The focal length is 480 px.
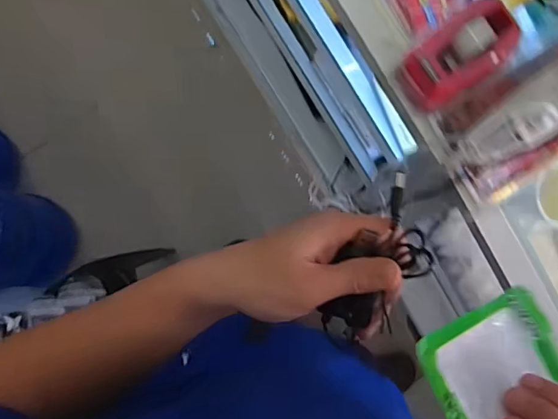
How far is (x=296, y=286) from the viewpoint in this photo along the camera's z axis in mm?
298

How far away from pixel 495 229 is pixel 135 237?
1.411 m

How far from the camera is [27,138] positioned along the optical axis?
6.083 ft

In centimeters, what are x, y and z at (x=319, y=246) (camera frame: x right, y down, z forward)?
(2.7, 2.3, 29.9)

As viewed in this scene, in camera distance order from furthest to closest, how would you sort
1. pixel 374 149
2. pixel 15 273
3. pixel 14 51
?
pixel 14 51 > pixel 15 273 > pixel 374 149

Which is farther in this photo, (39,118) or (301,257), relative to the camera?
(39,118)

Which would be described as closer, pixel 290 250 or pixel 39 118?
pixel 290 250

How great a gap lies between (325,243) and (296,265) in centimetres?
2.3

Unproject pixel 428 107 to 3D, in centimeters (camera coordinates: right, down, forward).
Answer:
(12.5, -8.3, 38.3)

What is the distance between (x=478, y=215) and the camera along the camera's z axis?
392 millimetres

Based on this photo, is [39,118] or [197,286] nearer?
[197,286]

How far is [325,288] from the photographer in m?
0.293

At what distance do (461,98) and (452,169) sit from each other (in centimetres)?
6.3

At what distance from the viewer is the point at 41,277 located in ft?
4.587

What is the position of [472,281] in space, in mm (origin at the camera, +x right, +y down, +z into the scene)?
(253, 94, 587)

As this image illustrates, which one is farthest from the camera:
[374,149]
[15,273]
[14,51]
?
[14,51]

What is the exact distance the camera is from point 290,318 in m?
0.301

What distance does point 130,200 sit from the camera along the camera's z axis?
5.367 feet

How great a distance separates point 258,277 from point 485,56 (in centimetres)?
24.9

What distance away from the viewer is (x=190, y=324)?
332mm

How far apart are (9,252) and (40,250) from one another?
123 millimetres

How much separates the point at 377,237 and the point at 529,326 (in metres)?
0.121

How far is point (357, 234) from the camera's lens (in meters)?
0.303
